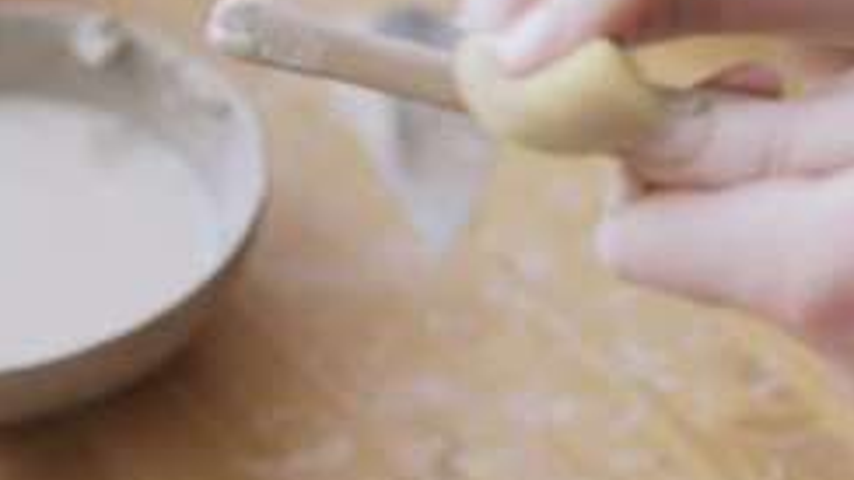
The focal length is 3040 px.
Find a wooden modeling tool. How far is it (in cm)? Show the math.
Position in the image: (463, 78)
Endpoints: (208, 26), (701, 103)
Apparent span = √((701 - 208)² + (103 - 26)²) = 499 px
Physical span ≈ 10.0 cm
Distance = focal length × physical span / apparent span = 3040 × 10.0 / 499 = 60.9 cm
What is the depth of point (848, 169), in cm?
58.7
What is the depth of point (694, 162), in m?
0.611
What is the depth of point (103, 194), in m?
0.780
